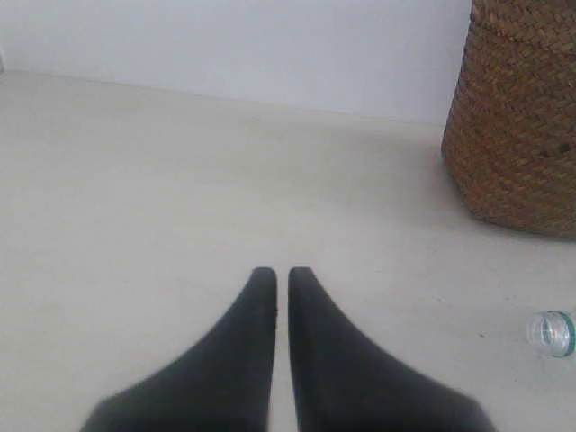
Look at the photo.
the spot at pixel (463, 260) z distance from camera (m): 0.43
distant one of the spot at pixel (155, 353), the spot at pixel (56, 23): spot at pixel (56, 23)
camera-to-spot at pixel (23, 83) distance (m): 0.67
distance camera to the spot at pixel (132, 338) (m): 0.32
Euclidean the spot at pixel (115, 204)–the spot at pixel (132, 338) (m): 0.17
